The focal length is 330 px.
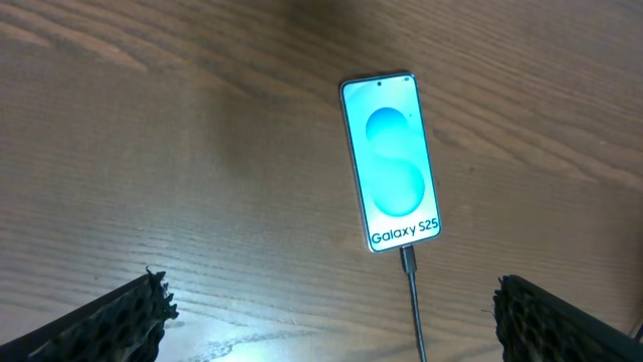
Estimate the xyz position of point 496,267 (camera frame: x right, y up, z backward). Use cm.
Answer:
(16.8, -8.4, -31.7)

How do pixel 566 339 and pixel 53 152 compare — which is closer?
pixel 566 339

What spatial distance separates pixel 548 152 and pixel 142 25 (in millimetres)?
382

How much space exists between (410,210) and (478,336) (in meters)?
0.148

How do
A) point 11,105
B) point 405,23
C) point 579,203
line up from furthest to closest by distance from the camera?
1. point 579,203
2. point 405,23
3. point 11,105

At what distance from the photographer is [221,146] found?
25.1 cm

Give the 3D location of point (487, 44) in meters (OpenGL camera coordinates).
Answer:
(0.156, 0.131, -0.310)

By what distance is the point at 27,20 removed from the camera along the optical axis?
0.218 m

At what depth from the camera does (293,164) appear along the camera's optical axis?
26.5 centimetres

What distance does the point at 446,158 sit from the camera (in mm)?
301

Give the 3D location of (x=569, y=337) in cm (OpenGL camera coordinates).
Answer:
(5.1, -3.3, -6.8)

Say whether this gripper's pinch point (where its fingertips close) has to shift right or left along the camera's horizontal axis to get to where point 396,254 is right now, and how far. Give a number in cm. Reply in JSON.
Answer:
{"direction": "right", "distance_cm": 6.5}

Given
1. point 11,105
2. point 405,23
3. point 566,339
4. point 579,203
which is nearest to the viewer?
point 566,339

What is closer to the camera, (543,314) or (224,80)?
(543,314)

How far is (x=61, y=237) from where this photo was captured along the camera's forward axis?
0.226 metres

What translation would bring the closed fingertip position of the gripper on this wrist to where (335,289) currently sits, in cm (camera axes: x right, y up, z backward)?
(1.0, -5.7, -18.1)

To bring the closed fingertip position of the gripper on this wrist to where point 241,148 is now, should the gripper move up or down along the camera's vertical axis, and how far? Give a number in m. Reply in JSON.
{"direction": "up", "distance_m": 0.060}

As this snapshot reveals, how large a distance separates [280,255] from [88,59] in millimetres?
199

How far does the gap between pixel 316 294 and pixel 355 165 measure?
11.2 cm

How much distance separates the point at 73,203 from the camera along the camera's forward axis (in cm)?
22.7

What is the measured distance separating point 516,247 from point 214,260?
0.285 meters

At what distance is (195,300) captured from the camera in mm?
249

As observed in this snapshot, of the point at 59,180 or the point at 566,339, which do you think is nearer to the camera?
the point at 566,339

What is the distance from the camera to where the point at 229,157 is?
0.829 ft

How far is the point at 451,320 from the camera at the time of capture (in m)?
0.305

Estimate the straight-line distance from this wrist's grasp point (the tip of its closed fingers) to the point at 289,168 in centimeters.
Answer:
17.7

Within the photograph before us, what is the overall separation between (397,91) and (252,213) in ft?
0.518
